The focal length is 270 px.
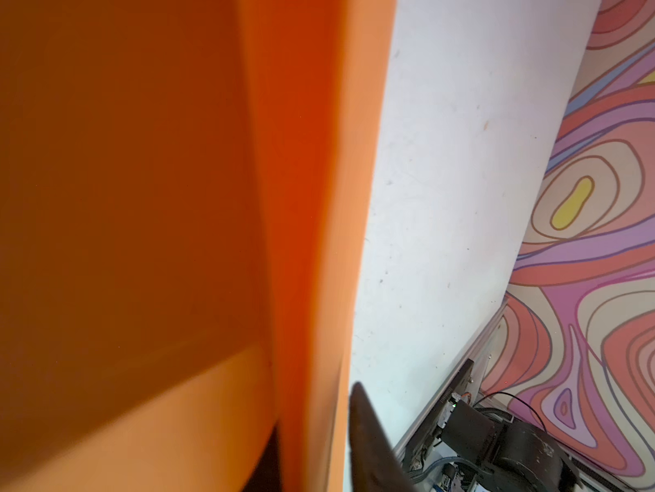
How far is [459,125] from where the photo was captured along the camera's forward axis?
180 mm

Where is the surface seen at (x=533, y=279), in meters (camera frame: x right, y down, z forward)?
(0.416, 0.062, 0.561)

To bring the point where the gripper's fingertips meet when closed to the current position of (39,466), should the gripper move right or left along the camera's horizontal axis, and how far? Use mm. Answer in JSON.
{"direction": "left", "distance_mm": 75}

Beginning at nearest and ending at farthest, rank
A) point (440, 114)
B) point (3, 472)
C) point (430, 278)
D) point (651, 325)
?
point (3, 472)
point (440, 114)
point (430, 278)
point (651, 325)

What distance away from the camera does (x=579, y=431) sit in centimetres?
57.7

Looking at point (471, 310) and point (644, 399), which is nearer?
point (471, 310)

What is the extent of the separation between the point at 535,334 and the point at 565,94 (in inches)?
17.29

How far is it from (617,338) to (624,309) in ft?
0.17

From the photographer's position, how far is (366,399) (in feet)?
0.28

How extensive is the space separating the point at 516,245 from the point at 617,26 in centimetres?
32.5

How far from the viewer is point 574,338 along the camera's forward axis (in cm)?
53.6

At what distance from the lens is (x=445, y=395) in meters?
0.40

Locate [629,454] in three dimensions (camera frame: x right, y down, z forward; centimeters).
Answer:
(56.7, 36.7, 52.6)

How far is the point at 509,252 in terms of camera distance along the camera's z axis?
1.420 feet

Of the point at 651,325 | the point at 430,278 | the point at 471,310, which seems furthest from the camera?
the point at 651,325

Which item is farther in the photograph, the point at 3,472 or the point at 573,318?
the point at 573,318

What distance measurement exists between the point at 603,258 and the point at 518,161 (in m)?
0.33

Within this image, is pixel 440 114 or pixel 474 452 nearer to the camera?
pixel 440 114

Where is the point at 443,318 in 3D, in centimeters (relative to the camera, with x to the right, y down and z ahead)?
(12.2, 7.2, 29.3)

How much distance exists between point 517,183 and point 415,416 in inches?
11.57

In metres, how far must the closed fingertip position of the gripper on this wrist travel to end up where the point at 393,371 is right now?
0.16

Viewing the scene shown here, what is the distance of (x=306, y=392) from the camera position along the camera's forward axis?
85 millimetres

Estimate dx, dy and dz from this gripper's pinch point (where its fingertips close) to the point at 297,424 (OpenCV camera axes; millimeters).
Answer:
(-7, -4, -21)

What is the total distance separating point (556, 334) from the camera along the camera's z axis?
557mm

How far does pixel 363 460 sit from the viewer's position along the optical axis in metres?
0.06

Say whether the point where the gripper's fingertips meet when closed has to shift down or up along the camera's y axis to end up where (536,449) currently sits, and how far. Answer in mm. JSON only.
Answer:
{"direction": "down", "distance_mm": 184}
